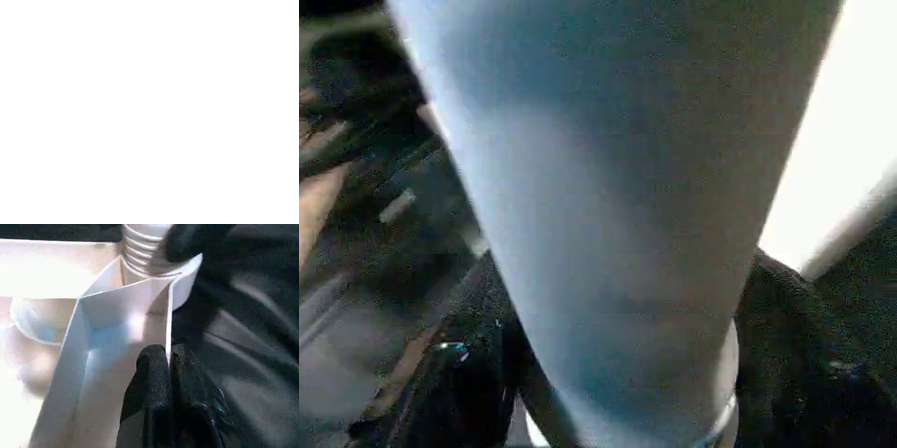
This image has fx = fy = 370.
1. What's the distance to the leg located at (616, 234) from the camera position?
Looks like 5.0 cm.
2. What's the distance to point (633, 212) from the camera position?
Looks like 4.8 cm.
3. What's the distance to point (623, 388) from the camera position?
Looks like 7.0 cm.
4. What's the distance to point (810, 341) from the camera position?
Looks like 6.2 cm.
5. What's the distance to point (556, 17) from the camera position?
Looks like 3.6 cm.
6. What's the distance to point (599, 246) from the camera position?
Looks like 5.2 cm.
7. Which one is closer up, point (675, 403) or point (400, 407)?
Point (400, 407), I think.
